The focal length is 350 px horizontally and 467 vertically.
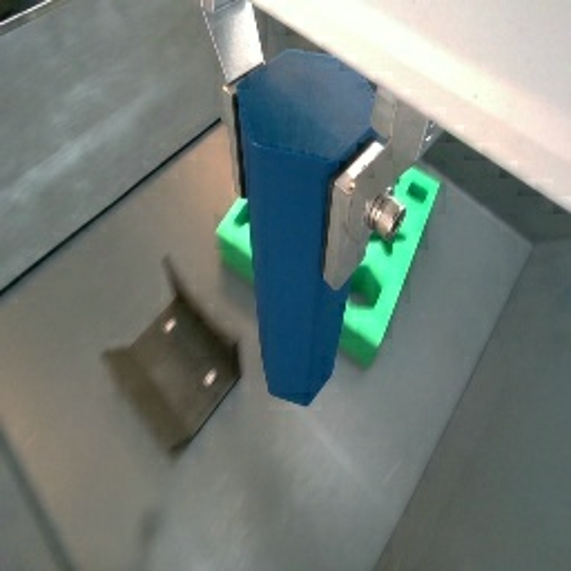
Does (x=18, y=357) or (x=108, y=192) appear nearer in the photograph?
(x=18, y=357)

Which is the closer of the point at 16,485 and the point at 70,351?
the point at 16,485

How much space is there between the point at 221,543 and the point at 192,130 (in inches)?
18.29

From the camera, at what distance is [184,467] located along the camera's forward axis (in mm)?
380

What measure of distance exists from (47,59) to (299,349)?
51.1 centimetres

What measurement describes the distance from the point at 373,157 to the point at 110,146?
1.694ft

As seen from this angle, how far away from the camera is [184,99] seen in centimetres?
57.4

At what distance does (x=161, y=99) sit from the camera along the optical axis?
55.6cm

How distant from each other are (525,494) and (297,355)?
0.267m

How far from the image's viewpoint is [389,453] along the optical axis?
39.3 cm

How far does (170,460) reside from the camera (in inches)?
15.06

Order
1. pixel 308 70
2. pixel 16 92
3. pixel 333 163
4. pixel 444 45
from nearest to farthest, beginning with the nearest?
pixel 444 45 → pixel 333 163 → pixel 308 70 → pixel 16 92

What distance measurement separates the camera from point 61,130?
19.10 inches

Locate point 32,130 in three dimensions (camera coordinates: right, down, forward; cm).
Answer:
(-33.5, -15.8, 46.8)

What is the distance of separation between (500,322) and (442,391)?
118mm

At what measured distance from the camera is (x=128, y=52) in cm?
52.8

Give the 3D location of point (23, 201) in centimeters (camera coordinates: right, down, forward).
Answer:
(-34.4, -8.4, 46.4)

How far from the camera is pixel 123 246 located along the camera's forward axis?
1.629 ft

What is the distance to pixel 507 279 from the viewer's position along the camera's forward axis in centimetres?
49.5

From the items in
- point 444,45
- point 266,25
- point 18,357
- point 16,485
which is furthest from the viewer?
point 266,25

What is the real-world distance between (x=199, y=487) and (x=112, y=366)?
0.138m

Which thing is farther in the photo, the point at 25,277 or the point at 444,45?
the point at 25,277

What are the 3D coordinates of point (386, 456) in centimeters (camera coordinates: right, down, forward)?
(12.2, 14.5, 39.2)
